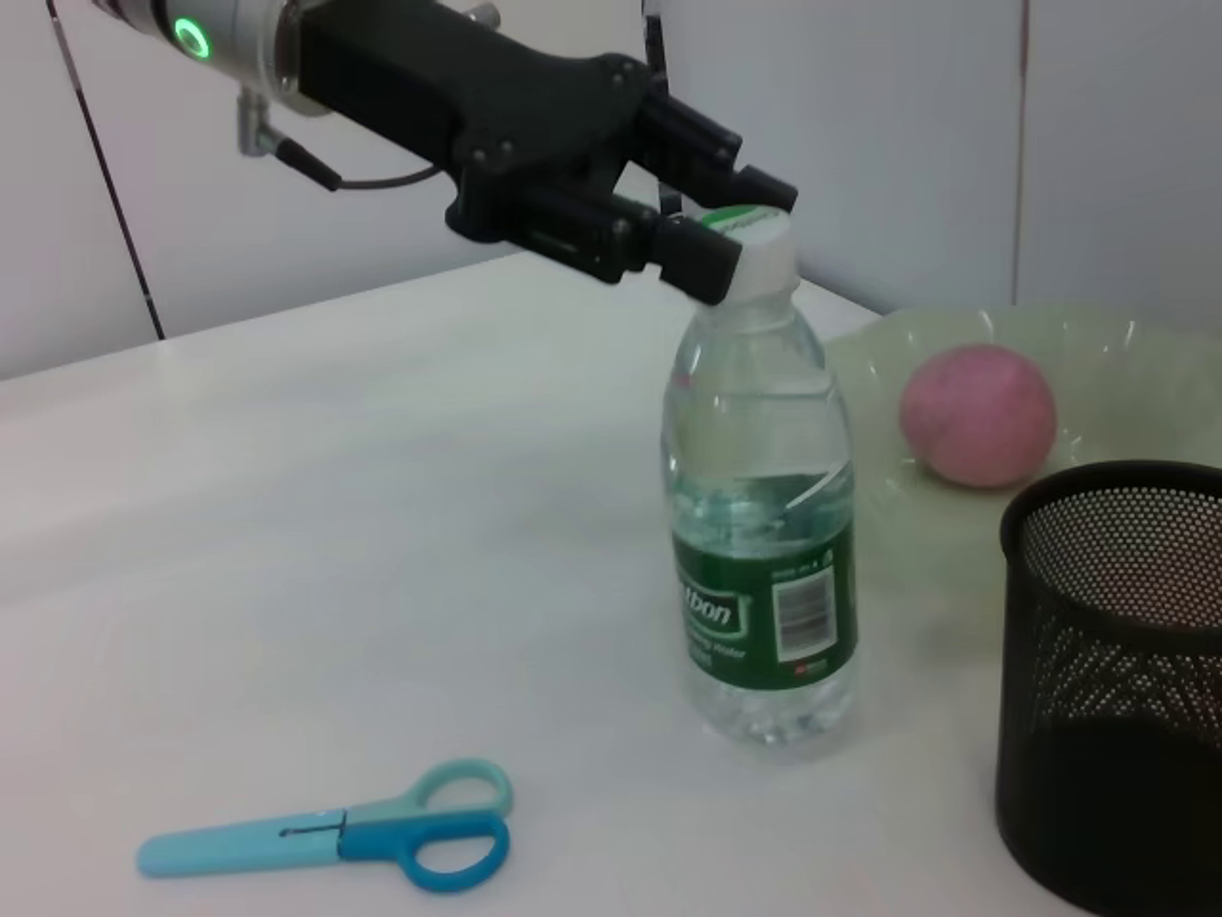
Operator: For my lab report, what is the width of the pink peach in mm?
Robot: ~66 millimetres
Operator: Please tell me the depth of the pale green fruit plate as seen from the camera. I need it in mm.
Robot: ~547 millimetres
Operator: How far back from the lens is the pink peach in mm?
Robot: ~499 millimetres
